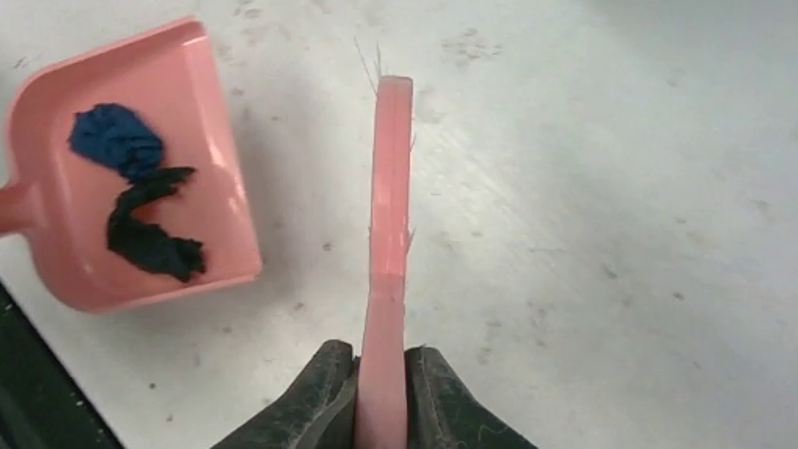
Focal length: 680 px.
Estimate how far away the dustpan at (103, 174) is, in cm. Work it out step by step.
Physical size ≈ 14.2 cm
Endpoints: (76, 58), (134, 305)
Apparent size = √((134 − 76)² + (305 − 58)²) = 254 px
Distance = focal length × physical size / apparent size = 680 × 14.2 / 254 = 38.0 cm
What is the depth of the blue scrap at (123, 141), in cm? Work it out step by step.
Physical size ≈ 5.7 cm
Endpoints: (75, 115), (160, 162)
Apparent size = √((160 − 75)² + (162 − 115)²) = 97 px
Distance = focal length × physical size / apparent size = 680 × 5.7 / 97 = 40.0 cm
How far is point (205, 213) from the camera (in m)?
0.40
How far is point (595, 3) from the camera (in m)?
0.43
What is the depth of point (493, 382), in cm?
42.4
